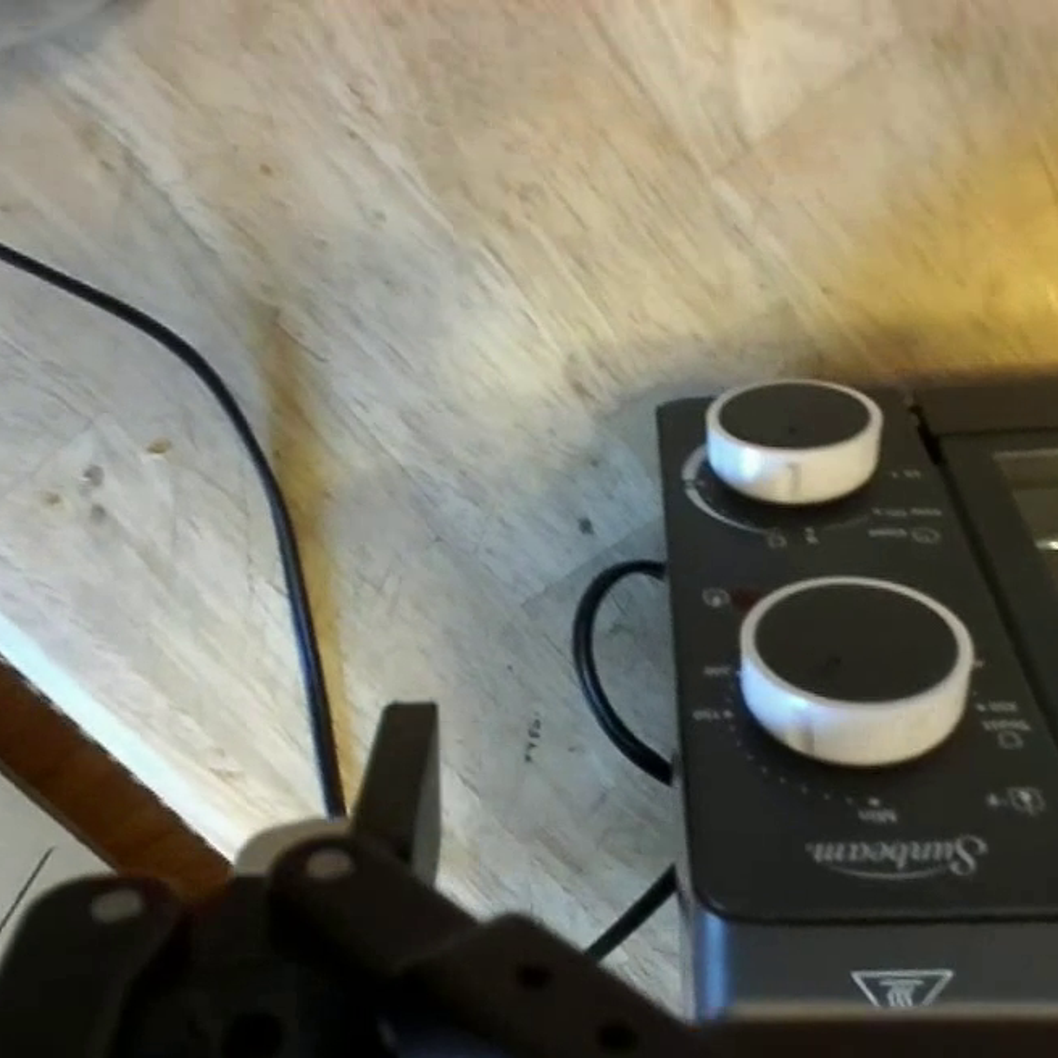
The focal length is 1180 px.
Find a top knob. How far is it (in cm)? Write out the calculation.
Pixel: (799, 424)
Endpoints: (707, 442), (879, 442)
Span in pixels = 879 − 707 = 172 px
Physical span ≈ 4.1 cm
Depth = focal length × physical span ÷ span in pixels = 1180 × 4.1 ÷ 172 = 28.1 cm
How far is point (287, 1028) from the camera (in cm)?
11.5
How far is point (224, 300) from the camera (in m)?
0.362
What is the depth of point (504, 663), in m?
0.420
